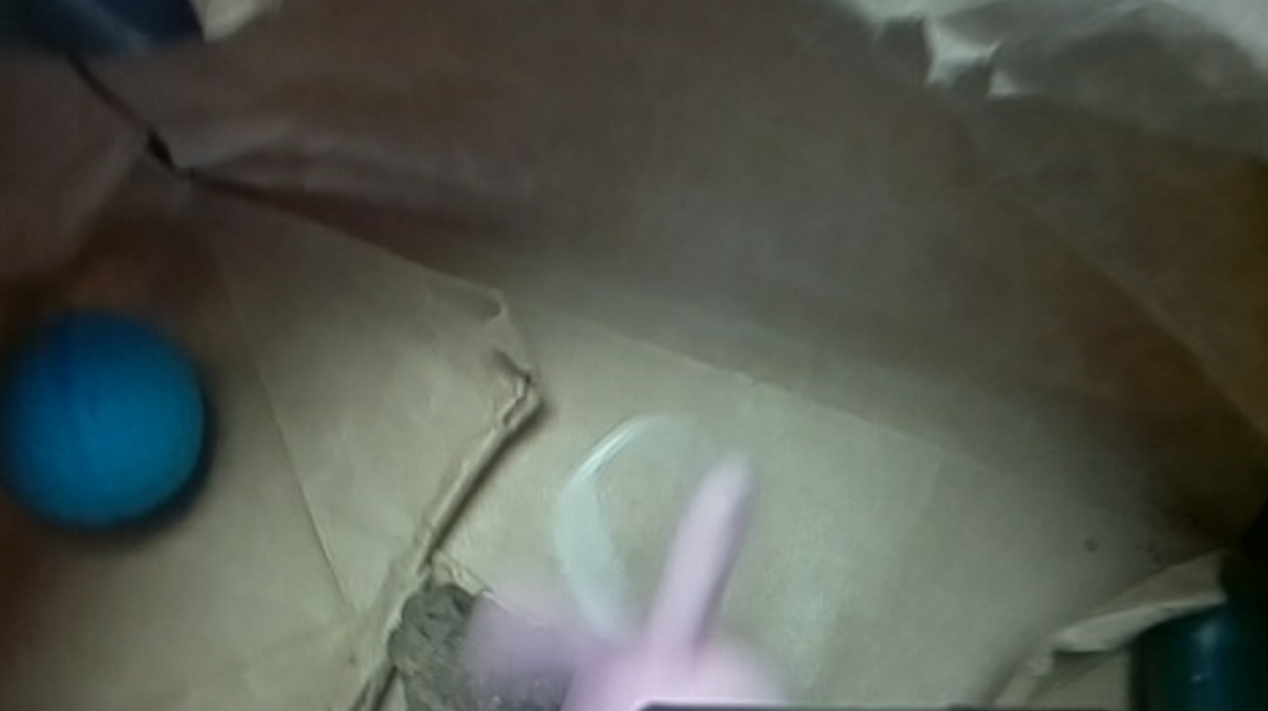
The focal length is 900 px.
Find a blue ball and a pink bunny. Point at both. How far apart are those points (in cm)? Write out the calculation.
Blue ball: pixel (96, 416), depth ~ 15.6 cm
Pink bunny: pixel (685, 582), depth ~ 17.3 cm
Gap in the image plane ~ 11.1 cm
Depth gap = 17.3 - 15.6 = 1.7 cm
Straight-line distance = sqrt(gap in the image plane**2 + depth gap**2) = sqrt(11.1**2 + 1.7**2) = 11.2 cm
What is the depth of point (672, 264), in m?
0.182
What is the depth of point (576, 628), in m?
0.173
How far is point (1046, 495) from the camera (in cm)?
17.2
